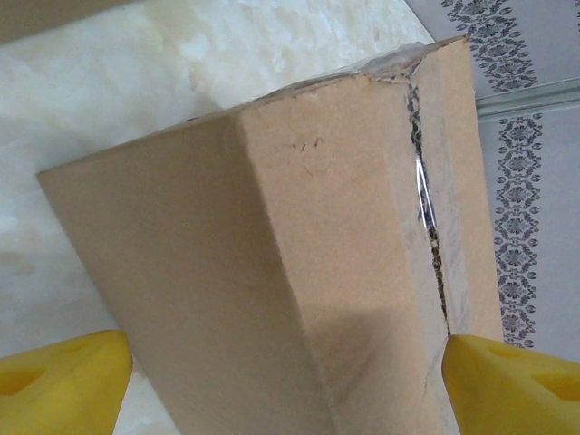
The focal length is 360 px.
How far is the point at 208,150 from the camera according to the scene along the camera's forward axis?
7.2 centimetres

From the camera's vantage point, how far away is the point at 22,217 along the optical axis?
0.173m

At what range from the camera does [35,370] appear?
71 mm

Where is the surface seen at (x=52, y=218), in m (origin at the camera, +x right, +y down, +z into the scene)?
(-0.120, -0.001, 0.182)

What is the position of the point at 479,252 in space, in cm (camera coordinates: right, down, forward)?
(9.0, 1.5, 16.3)

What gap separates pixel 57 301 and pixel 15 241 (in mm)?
37

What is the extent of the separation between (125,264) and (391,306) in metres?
0.104

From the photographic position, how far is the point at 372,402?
0.322 feet

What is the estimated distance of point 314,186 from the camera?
78 mm

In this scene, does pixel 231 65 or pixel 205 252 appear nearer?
pixel 205 252

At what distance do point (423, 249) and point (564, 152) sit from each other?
694 millimetres

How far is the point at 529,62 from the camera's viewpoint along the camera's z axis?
1.898ft

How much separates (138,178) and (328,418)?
0.266 feet

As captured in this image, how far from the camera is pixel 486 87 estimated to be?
0.669m

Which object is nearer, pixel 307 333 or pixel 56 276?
pixel 307 333

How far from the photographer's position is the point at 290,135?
72 millimetres

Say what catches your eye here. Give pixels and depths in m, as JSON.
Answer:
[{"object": "box", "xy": [272, 254], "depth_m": 0.073}]

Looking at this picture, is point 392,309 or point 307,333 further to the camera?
point 392,309
